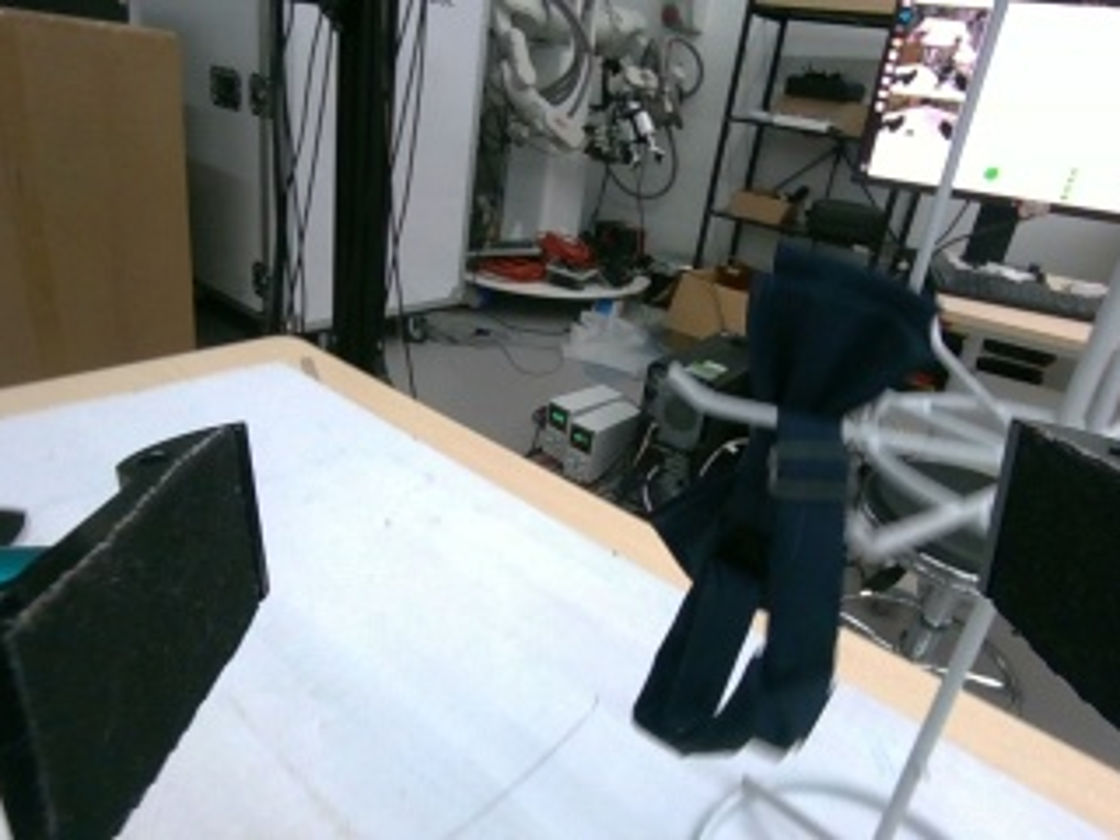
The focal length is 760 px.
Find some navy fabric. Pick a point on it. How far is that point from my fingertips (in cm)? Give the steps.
Where the fingertips would meet: at (600, 462), depth ≈ 11.2 cm
Navy fabric: at (747, 526), depth ≈ 22.8 cm
Ahead = object depth - fingertip depth = 22.8 - 11.2 = 11.6 cm
Right of the fingertips ≈ 5.3 cm
Down from the fingertips ≈ 2.6 cm
Straight-line distance = √(ahead² + right² + down²) = √(11.6² + 5.3² + 2.6²) = 13.0 cm
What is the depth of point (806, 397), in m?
0.208
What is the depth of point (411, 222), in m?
2.478
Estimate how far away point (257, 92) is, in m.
2.068
